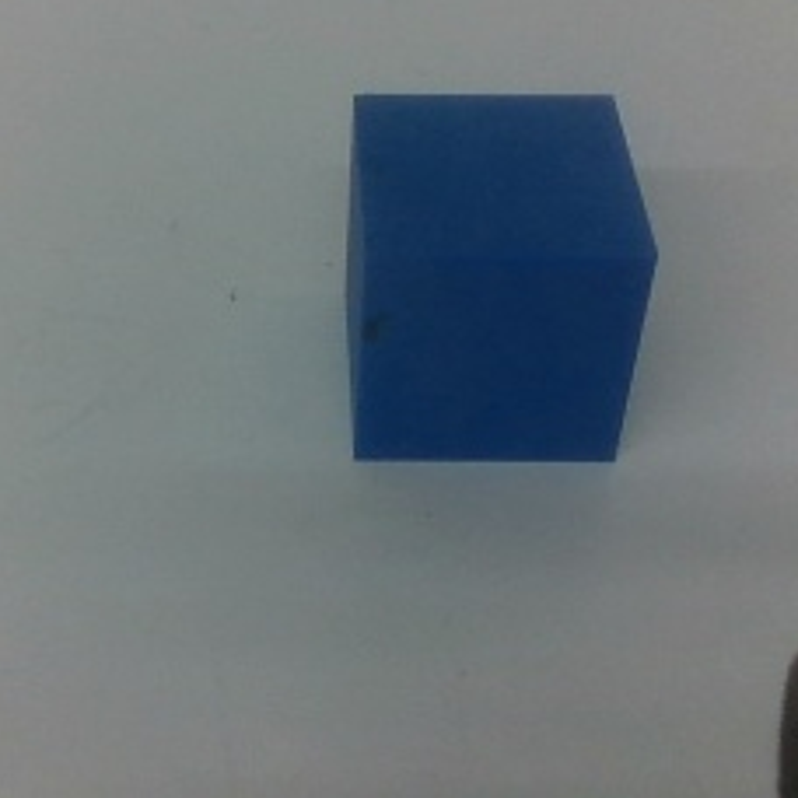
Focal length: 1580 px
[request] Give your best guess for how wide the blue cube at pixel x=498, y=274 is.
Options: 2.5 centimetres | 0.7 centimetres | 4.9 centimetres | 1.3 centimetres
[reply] 4.9 centimetres
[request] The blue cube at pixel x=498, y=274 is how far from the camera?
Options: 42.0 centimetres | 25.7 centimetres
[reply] 25.7 centimetres
